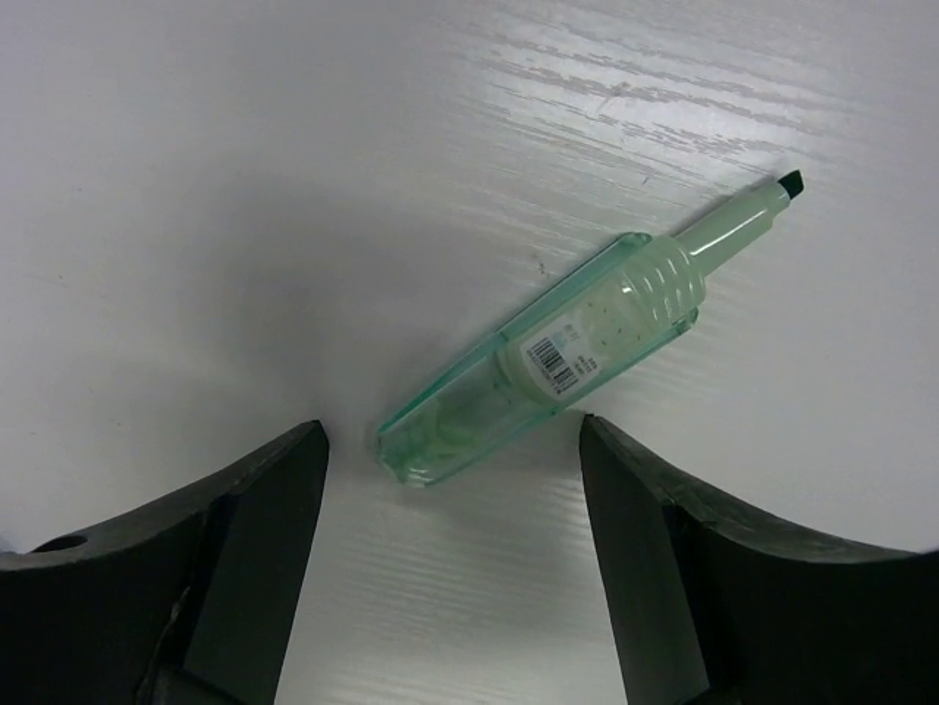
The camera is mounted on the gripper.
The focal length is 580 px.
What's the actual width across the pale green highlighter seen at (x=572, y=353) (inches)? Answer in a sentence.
The pale green highlighter seen at (x=572, y=353) is roughly 1.0 in across.
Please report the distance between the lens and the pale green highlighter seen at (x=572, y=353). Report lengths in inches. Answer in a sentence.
In this image, the depth of the pale green highlighter seen at (x=572, y=353) is roughly 5.3 in.
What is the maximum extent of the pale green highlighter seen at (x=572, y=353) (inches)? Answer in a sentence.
The object referred to as the pale green highlighter seen at (x=572, y=353) is roughly 4.8 in long.
